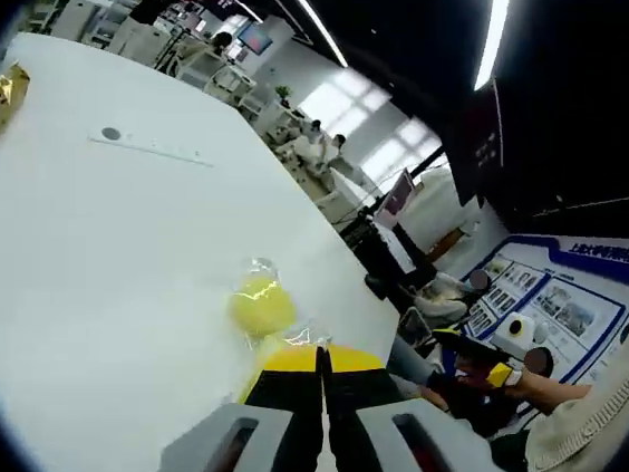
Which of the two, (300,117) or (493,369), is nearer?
(493,369)

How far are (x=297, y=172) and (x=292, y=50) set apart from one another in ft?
12.935

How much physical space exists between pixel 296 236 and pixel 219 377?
1.317 ft

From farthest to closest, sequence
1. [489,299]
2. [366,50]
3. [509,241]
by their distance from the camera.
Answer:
1. [366,50]
2. [509,241]
3. [489,299]

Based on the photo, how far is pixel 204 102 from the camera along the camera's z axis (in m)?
0.741

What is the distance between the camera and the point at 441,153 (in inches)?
35.50

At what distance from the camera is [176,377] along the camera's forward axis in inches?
6.18

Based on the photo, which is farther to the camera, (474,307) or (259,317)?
(474,307)

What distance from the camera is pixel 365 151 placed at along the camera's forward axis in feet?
15.669

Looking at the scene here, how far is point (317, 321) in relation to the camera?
385mm

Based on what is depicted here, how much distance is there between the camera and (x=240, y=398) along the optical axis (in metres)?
0.188

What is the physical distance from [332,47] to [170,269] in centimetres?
570.0

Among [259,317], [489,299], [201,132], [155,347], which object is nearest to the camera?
[155,347]

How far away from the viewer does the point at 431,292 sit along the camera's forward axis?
1.644m

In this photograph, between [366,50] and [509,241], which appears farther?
[366,50]

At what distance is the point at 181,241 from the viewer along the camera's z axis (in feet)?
0.907

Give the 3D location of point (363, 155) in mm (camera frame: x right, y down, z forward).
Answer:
(1033, -1725, 4796)

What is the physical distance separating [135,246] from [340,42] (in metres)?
5.678

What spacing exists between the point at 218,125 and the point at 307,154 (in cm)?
323.8

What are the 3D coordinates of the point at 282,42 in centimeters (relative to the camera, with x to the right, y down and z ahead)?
(-92.2, -526.3, 482.0)

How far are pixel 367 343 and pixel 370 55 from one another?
5.165m

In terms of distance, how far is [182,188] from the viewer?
347mm

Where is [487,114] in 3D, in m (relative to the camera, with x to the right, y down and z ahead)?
(0.680, -0.483, 0.651)
